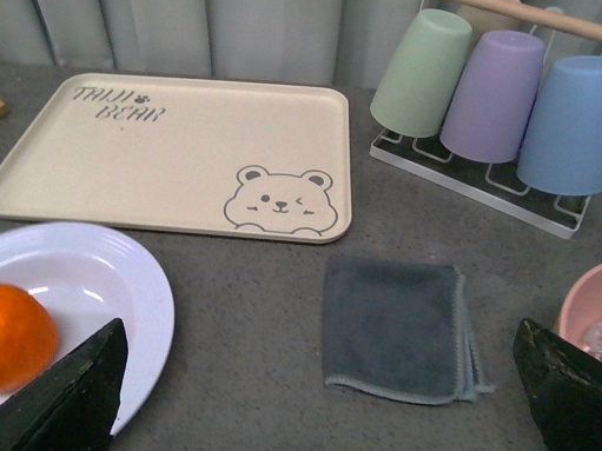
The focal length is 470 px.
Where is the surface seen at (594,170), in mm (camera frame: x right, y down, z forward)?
(256, -48, 422)

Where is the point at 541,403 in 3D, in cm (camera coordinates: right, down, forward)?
(4.7, 3.5, 9.3)

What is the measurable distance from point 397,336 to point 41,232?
32.1 cm

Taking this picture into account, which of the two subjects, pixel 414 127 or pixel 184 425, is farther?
pixel 414 127

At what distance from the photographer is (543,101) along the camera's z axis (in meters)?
0.424

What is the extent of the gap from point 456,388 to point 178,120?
0.437m

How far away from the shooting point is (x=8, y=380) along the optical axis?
31.5cm

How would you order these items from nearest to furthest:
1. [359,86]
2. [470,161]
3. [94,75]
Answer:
1. [470,161]
2. [94,75]
3. [359,86]

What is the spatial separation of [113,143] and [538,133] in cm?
45.3

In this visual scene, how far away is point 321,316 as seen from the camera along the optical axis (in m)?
0.400

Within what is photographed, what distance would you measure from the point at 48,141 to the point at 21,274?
0.719 feet

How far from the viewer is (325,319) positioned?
39.3 cm

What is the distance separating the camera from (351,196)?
20.08 inches

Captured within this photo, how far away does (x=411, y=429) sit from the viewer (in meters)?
0.340

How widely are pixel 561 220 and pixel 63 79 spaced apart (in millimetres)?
649

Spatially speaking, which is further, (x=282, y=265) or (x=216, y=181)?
(x=216, y=181)

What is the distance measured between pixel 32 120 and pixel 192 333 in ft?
1.269

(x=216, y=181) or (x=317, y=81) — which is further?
(x=317, y=81)

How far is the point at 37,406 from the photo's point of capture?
71 millimetres

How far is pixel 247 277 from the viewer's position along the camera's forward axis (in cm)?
42.4

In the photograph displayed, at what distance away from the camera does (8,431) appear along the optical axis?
6.7 cm

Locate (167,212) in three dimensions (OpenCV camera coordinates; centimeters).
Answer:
(-13.6, -1.3, 47.3)

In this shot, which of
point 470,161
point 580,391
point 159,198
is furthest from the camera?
point 470,161
